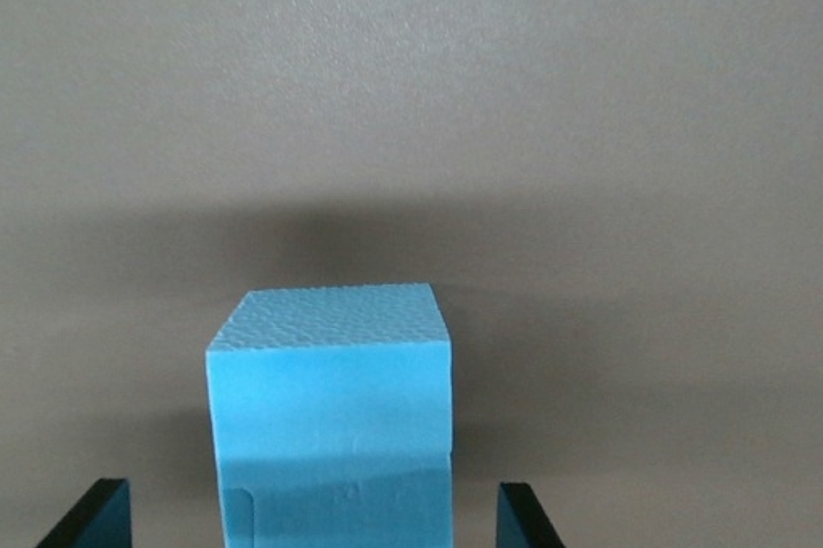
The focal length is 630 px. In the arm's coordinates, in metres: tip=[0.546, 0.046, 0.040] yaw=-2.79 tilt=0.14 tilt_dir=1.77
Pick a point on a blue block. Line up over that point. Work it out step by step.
Blue block: at (331, 429)
Where the gripper would land: (316, 494)
Offset right in the picture ≈ 0.005 m
Offset up in the picture ≈ 0.026 m
Picture right, in the arm's axes = (cos(yaw), sin(yaw)) = (cos(-2.79), sin(-2.79)) = (-0.939, -0.344)
Picture up, in the arm's axes = (-sin(yaw), cos(yaw)) = (0.344, -0.939)
Move = offset right · picture right + offset up · picture up = 0.005 · (-0.939, -0.344) + 0.026 · (0.344, -0.939) = (0.004, -0.026) m
Goal = tip + move = (0.546, 0.046) + (0.004, -0.026) = (0.550, 0.020) m
Length of the move = √(0.004² + (-0.026)²) = 0.026 m
Lined up already (within 0.02 m)? 0.026 ≥ 0.02, so no
